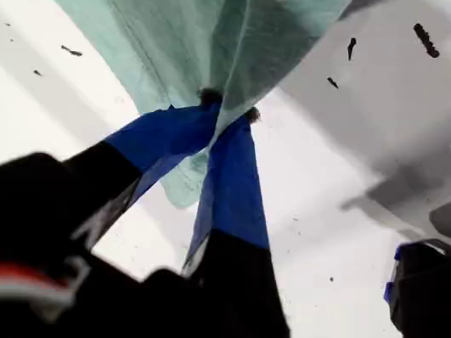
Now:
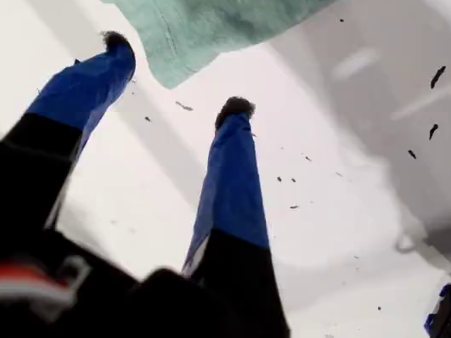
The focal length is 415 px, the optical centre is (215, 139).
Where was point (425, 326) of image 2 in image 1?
[384, 298]
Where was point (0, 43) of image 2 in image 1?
out of view
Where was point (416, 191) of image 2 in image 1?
[345, 130]
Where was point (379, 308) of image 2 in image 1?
[331, 280]
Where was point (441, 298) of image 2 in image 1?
[396, 262]
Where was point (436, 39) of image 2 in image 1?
out of view
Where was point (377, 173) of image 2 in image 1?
[298, 111]
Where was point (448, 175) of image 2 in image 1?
[376, 105]
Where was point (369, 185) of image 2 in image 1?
[292, 127]
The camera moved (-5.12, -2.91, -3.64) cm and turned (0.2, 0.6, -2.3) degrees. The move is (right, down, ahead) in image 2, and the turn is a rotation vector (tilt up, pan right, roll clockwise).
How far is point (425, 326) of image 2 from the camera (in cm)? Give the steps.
Match in image 1: (384, 298)
Lens distortion: small
Corrected for the turn = (384, 298) rotated by (-0.2, -0.6, 2.3) degrees = (373, 306)
Shift in x = 373 - 425 = -52 px
Pixels from centre = 373 - 215 = 158 px
Depth = (focal length · move right - pixels from centre · move ahead) / shift = (415 · (-5.12) - 158 · (-3.64)) / (-52) = (-2124.8 - (-575.12)) / (-52) = -1549.68 / (-52) = 29.8 cm
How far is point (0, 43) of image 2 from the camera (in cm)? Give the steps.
Match in image 1: out of view, so can't triangulate
Depth by eye ≈ 25.5 cm
